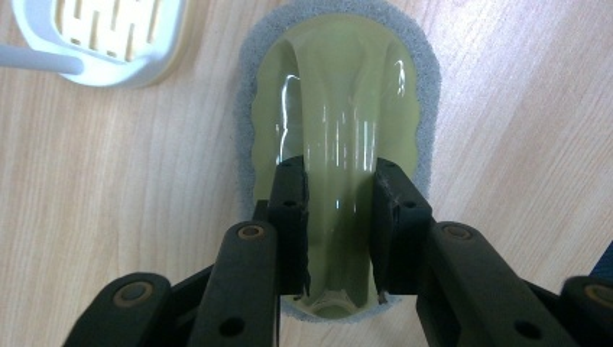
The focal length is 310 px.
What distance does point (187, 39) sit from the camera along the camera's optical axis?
15.4cm

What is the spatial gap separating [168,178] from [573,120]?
212 millimetres

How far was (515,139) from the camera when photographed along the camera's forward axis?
0.514 feet

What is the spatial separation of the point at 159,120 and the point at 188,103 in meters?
0.02

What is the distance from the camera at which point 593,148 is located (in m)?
0.15

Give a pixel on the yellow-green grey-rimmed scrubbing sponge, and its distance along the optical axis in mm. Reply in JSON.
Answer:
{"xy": [340, 109], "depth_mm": 92}

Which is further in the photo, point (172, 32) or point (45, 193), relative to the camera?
point (45, 193)

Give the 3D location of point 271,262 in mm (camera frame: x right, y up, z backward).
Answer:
(-7, -18, -64)

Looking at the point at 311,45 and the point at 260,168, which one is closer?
the point at 311,45

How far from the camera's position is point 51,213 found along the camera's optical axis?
7.45 inches

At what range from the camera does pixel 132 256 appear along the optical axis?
0.19m

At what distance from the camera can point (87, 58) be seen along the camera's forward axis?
13.7 cm

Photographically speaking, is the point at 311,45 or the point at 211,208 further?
the point at 211,208

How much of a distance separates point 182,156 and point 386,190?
0.418 ft

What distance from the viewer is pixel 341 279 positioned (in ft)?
0.32

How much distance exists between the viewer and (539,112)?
15.2cm

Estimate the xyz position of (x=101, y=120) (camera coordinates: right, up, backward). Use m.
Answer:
(-0.113, 0.029, -0.171)

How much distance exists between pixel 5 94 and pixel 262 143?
0.523 ft
